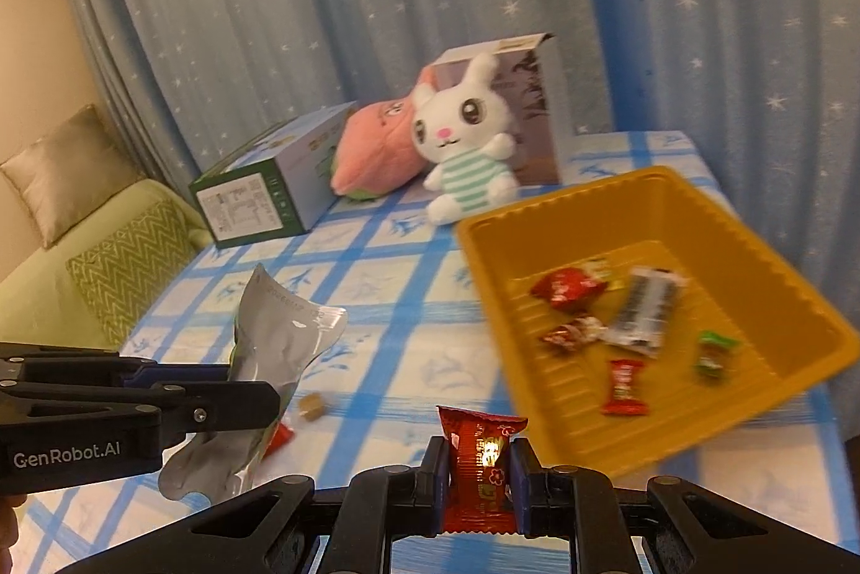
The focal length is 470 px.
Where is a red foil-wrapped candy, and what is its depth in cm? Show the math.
Location: (481, 474)
Edge pixels: (479, 533), (482, 412)
Apparent span = √((482 - 479)² + (533 - 412)²) = 121 px
Real span ≈ 3.8 cm
Distance from the camera = focal length · real span / apparent span = 470 · 3.8 / 121 = 14.8 cm
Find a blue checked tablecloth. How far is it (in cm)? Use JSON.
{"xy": [419, 356], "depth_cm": 39.6}
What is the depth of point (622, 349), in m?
0.343
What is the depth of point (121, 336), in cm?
108.6
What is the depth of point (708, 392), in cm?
29.5
